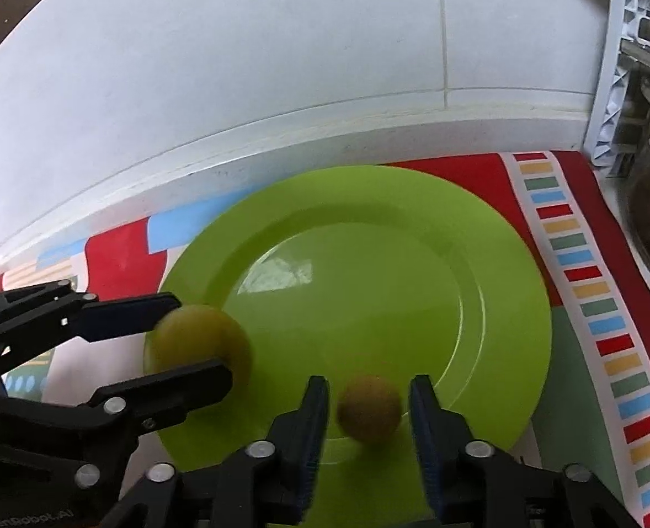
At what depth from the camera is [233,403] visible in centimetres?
15.5

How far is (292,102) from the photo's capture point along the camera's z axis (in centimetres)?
22.5

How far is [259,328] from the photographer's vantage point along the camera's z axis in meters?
0.18

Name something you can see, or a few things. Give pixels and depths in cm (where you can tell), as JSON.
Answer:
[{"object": "cloth", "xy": [611, 300], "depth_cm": 14.3}, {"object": "green plate", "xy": [502, 267], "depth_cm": 15.8}, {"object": "smaller fruit", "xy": [369, 408]}, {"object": "larger fruit", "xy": [197, 336], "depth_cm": 13.5}]

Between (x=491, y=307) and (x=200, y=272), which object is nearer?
(x=491, y=307)

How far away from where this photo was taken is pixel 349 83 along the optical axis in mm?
214

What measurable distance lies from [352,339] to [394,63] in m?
0.18

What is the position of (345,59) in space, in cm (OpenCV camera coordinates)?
(0.9, -13.9, 20.0)

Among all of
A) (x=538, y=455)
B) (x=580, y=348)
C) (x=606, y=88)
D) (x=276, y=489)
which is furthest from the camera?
(x=606, y=88)

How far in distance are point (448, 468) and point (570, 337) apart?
0.405 ft

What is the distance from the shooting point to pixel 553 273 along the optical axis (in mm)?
164

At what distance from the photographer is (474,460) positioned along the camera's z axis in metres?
0.06

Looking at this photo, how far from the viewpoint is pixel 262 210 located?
0.23 m

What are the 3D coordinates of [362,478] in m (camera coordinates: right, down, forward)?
(0.013, 0.084, 0.115)

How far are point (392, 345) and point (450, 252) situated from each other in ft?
0.21

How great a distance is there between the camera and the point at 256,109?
228 millimetres

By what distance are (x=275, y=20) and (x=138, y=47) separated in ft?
0.33

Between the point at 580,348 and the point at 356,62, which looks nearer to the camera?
the point at 580,348
